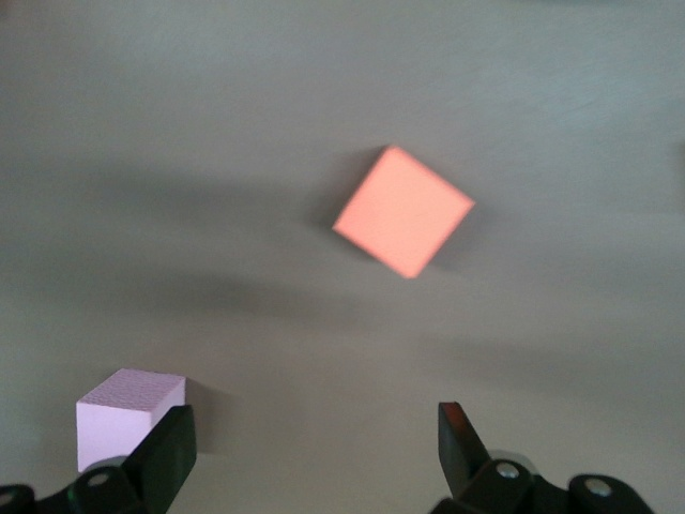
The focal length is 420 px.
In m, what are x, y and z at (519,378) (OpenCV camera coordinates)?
(0.144, 0.099, 0.341)

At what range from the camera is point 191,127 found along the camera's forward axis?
0.307 m

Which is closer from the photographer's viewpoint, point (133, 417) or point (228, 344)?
point (133, 417)

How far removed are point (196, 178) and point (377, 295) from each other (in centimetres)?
16.7

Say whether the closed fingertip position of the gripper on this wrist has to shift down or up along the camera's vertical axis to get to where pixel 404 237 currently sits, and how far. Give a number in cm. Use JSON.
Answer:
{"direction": "up", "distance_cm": 7.3}

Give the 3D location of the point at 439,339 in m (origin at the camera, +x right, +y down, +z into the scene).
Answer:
(0.077, 0.066, 0.337)

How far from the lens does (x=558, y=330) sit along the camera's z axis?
327 mm

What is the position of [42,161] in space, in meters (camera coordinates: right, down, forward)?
(-0.239, -0.077, 0.324)

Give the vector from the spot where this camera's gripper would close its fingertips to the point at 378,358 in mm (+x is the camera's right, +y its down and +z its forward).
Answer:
(38, 23, 182)

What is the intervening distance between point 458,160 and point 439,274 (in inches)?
3.44

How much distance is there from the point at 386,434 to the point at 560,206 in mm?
237

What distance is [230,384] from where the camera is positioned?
1.196 ft

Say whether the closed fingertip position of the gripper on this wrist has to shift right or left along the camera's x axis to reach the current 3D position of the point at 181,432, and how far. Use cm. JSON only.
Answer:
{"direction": "left", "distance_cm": 4.4}

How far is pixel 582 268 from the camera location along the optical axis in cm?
31.1

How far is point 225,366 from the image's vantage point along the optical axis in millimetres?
360

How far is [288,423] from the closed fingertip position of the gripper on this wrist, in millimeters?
227

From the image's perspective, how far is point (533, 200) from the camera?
0.301 m

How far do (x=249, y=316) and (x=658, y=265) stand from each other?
0.319m

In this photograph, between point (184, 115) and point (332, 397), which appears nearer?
point (184, 115)

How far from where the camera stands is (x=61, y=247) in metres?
0.342

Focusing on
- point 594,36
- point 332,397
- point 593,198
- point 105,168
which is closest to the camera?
point 594,36

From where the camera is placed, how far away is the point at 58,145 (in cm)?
31.9

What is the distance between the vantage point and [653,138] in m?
0.283

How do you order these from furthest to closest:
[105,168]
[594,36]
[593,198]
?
[105,168] → [593,198] → [594,36]

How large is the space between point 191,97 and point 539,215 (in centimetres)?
27.0

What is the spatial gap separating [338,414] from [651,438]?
0.264m
